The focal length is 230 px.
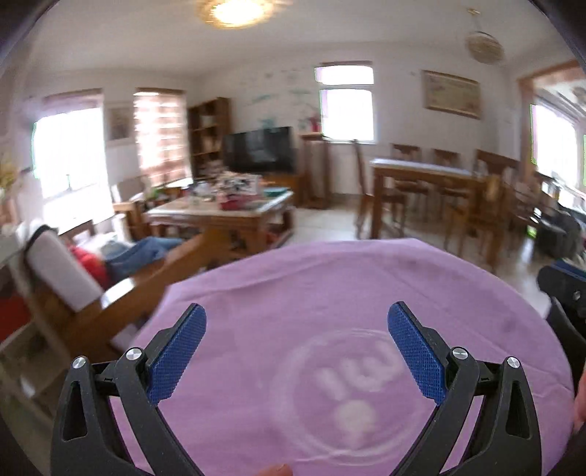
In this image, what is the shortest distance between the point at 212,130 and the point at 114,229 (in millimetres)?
2368

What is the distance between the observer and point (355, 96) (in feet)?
9.115

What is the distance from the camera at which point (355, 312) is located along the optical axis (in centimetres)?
26.4

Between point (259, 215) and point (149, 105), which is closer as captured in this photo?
point (259, 215)

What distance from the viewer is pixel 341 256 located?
0.387 meters

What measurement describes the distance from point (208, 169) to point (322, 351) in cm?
418.1

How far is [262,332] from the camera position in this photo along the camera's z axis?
0.796ft

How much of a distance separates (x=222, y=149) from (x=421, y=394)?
4.075 meters

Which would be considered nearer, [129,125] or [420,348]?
[420,348]

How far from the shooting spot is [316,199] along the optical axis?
3.277m

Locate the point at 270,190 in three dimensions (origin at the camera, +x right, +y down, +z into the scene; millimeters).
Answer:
(-221, -538, 2123)

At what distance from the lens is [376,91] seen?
259.0 centimetres

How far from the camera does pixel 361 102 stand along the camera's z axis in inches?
109.79

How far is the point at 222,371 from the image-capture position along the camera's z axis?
0.636 feet

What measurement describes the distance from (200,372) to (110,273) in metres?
0.793

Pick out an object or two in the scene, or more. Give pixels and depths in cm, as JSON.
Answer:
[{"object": "TV", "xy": [260, 150], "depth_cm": 337.0}, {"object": "wooden sofa", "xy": [135, 295], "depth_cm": 58.9}]

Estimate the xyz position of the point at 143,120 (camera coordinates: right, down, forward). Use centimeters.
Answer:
(-238.2, -199.5, 258.2)

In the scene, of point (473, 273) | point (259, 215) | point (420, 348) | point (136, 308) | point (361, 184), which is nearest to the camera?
point (420, 348)
